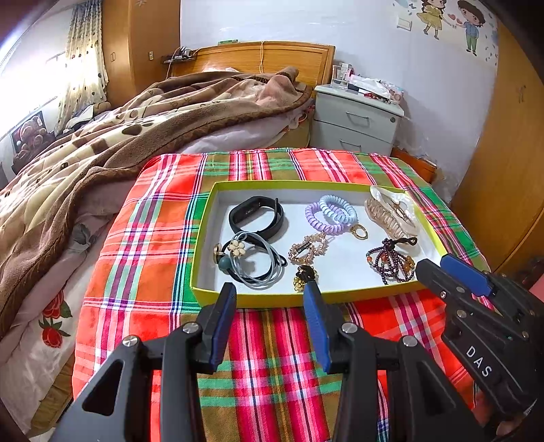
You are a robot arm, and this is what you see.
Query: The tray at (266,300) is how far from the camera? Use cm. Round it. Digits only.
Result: 16
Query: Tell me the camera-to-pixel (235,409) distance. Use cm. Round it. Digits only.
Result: 11
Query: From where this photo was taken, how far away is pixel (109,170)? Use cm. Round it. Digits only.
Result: 33
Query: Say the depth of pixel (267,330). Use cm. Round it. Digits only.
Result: 16
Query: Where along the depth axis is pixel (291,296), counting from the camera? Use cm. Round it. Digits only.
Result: 15
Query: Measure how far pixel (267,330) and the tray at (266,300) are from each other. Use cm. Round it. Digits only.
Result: 3
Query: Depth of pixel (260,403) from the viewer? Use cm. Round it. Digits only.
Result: 12
